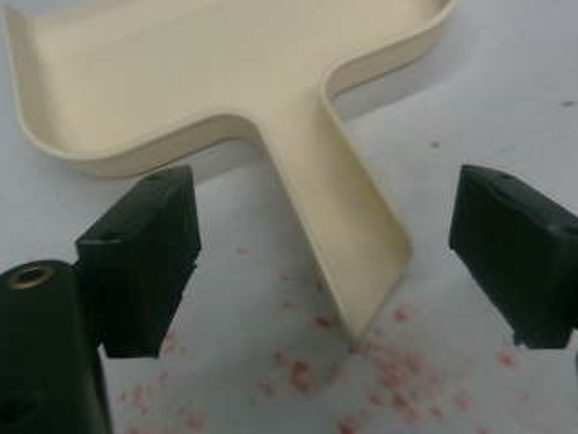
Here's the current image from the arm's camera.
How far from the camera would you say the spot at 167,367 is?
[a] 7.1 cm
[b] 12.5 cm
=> [b] 12.5 cm
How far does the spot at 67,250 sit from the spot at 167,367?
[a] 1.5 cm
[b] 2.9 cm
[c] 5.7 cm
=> [c] 5.7 cm
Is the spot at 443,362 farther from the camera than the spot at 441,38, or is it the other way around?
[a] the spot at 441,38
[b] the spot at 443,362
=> [a] the spot at 441,38
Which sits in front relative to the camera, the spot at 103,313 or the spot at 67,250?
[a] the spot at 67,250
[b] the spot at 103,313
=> [b] the spot at 103,313
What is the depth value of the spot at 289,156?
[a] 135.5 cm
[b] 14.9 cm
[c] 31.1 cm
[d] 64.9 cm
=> [b] 14.9 cm
